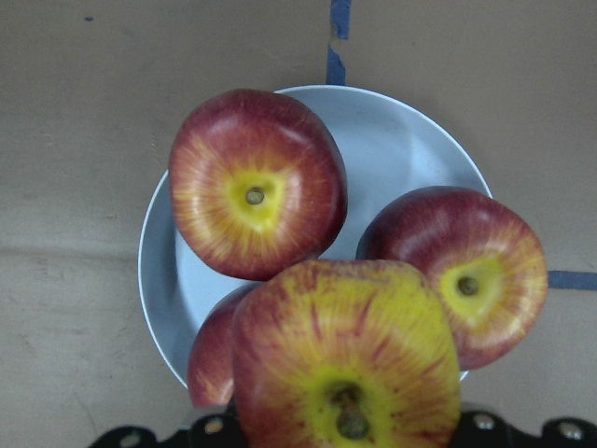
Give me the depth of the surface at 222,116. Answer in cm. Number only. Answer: 15.8
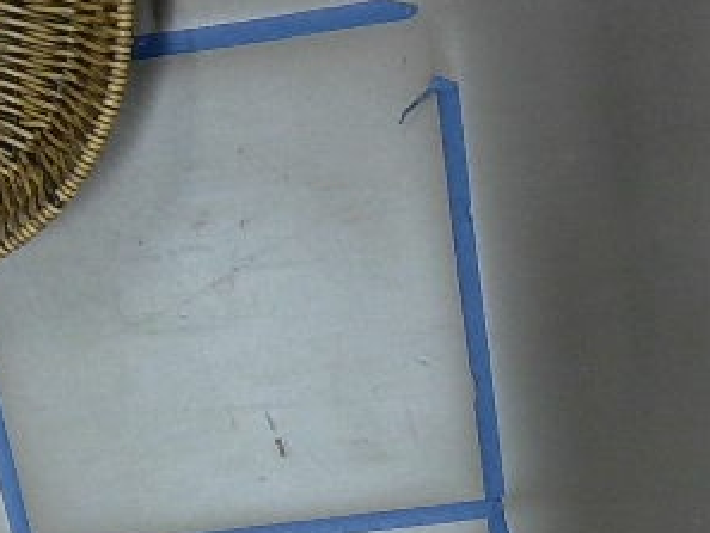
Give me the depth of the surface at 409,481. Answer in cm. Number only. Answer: 52.6
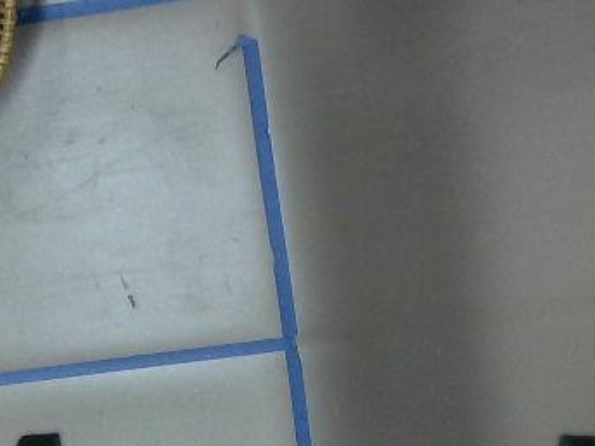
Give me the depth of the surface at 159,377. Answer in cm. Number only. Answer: 54.1
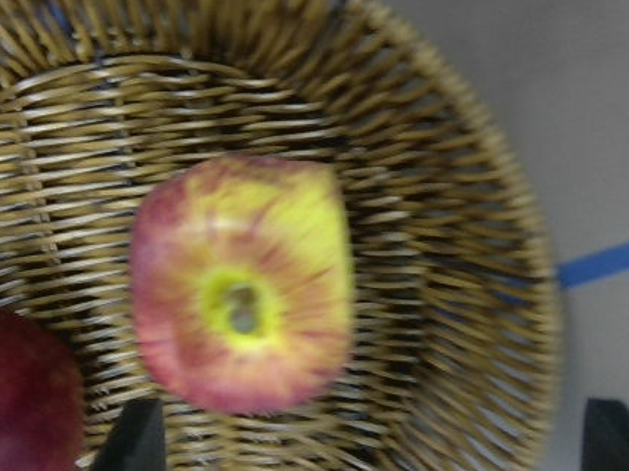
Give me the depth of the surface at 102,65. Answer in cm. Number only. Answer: 20.1
